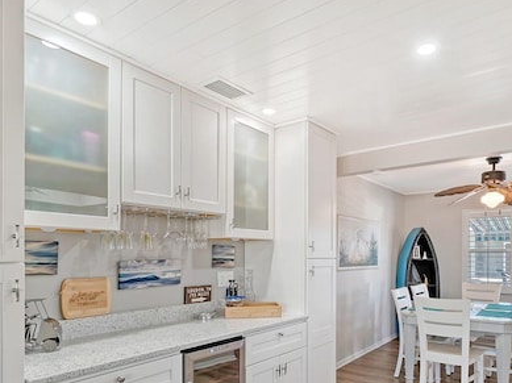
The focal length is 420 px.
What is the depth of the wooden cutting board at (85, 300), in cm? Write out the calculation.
Endpoints: (58, 298), (111, 298)
Physical span ≈ 29.9 cm
Span in pixels = 111 - 58 = 53 px
Distance from the camera = focal length · physical span / span in pixels = 420 · 29.9 / 53 = 236.9 cm
